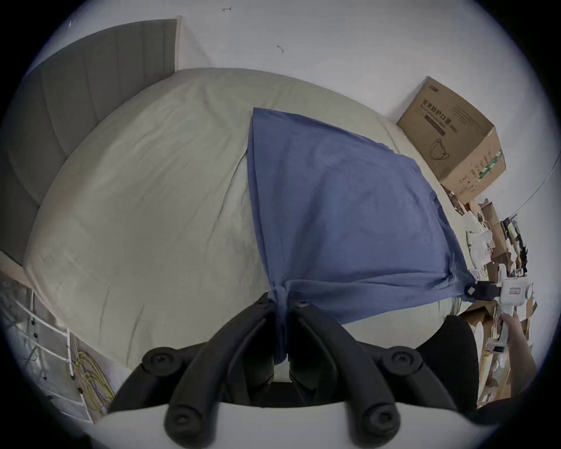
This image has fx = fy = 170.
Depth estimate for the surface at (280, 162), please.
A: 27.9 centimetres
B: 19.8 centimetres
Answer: A
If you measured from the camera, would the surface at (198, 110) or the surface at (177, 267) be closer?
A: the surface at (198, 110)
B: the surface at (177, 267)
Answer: B
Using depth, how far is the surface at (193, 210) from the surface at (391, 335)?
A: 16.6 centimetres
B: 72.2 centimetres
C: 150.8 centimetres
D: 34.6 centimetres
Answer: D
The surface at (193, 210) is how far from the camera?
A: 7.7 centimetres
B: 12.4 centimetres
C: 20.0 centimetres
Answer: C
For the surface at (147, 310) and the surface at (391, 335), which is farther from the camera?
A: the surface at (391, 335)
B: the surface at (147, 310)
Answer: A
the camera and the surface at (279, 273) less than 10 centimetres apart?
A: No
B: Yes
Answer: A
